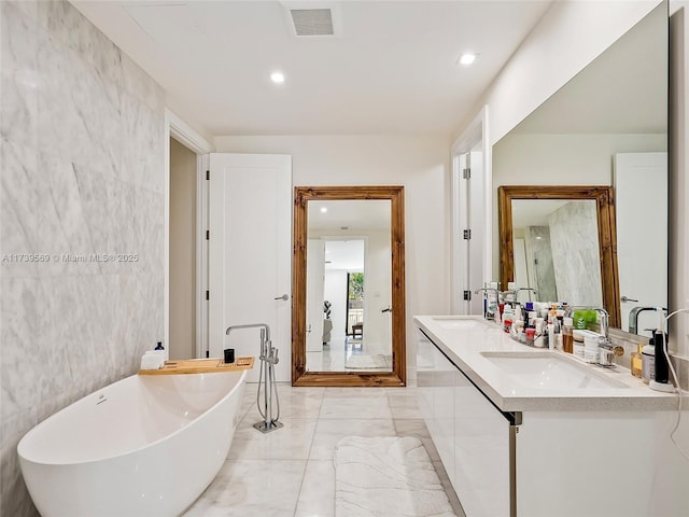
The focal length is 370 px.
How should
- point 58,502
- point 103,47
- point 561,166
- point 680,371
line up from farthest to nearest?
point 103,47, point 561,166, point 58,502, point 680,371

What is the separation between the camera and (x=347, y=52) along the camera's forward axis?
228cm

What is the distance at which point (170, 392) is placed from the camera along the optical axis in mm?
2352

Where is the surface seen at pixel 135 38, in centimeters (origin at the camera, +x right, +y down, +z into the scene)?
(-121, -127, 215)

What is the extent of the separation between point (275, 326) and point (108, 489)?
2281 mm

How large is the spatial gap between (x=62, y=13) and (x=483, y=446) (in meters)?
2.67

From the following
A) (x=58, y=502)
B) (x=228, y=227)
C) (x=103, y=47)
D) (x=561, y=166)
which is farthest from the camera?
(x=228, y=227)

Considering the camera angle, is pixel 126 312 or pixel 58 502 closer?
pixel 58 502

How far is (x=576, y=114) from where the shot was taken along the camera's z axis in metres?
1.66

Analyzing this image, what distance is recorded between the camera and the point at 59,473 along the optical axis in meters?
1.29

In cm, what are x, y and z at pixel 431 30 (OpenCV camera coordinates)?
(48, -127, 207)

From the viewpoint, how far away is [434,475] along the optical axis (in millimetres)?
2092

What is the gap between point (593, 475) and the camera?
3.50 ft

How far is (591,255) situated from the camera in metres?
1.56

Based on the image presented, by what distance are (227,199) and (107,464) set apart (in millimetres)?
2664

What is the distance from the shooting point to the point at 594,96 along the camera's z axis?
1.54m

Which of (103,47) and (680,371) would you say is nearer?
(680,371)

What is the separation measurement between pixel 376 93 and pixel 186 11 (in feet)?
4.58

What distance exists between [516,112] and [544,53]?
0.36m

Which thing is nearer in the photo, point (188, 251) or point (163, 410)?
point (163, 410)

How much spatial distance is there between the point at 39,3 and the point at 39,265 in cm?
119

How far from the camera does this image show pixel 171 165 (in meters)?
3.77

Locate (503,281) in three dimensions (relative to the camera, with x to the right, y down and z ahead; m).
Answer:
(1.03, 0.15, 2.42)
